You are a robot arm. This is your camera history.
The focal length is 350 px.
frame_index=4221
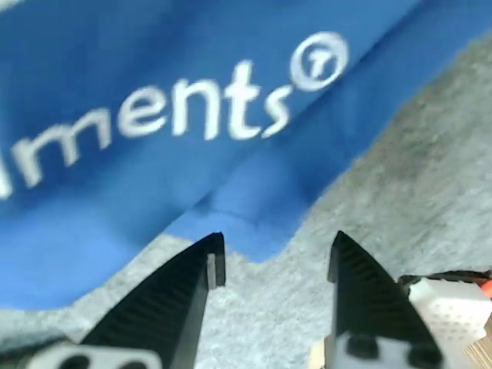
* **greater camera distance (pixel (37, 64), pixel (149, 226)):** Pixel (149, 226).
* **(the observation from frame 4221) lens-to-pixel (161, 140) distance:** 10.8 cm.
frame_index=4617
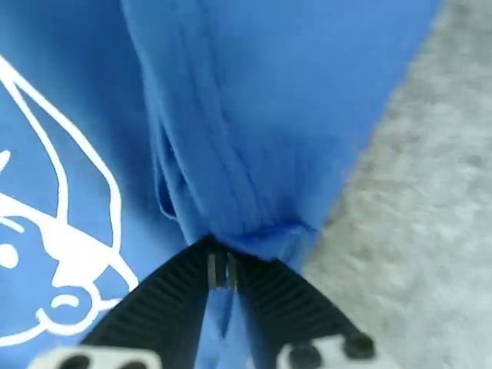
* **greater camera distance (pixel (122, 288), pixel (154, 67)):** Pixel (122, 288).
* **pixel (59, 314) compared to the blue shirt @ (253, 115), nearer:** The blue shirt @ (253, 115).
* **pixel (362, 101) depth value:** 12.9 cm.
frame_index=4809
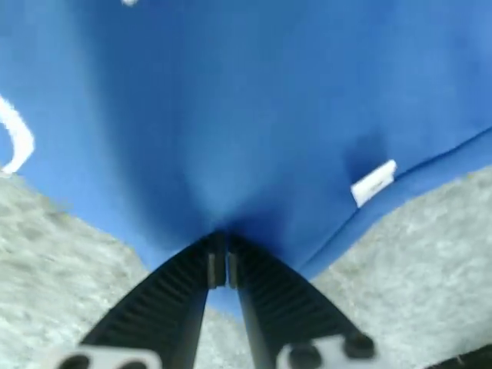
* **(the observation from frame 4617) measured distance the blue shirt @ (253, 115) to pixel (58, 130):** 7.4 cm.
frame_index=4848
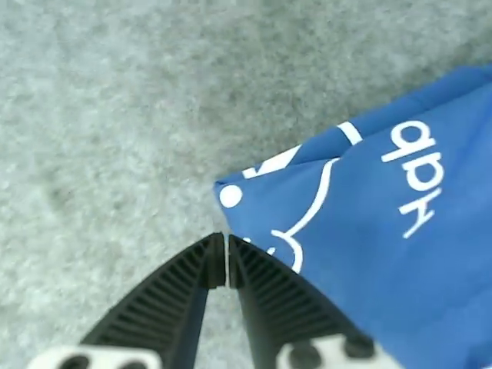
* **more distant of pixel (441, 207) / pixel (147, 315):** Pixel (441, 207).
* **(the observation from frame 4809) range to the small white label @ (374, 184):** 12.3 cm.
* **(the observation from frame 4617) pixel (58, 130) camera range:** 13.2 cm.
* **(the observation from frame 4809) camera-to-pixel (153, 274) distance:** 10.5 cm.
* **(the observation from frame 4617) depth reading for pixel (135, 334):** 8.4 cm.
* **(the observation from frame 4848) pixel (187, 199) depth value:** 15.9 cm.
